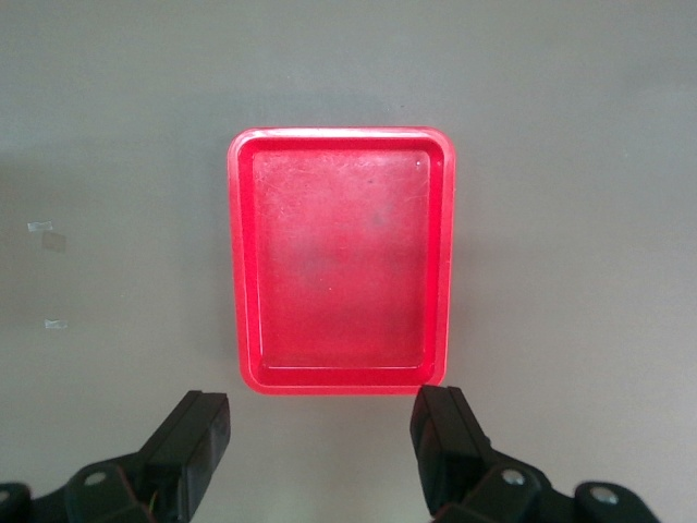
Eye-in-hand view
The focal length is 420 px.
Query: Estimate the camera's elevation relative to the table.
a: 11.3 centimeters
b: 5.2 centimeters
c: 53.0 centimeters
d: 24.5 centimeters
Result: c
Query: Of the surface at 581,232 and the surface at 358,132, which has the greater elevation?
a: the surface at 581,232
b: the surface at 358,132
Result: b
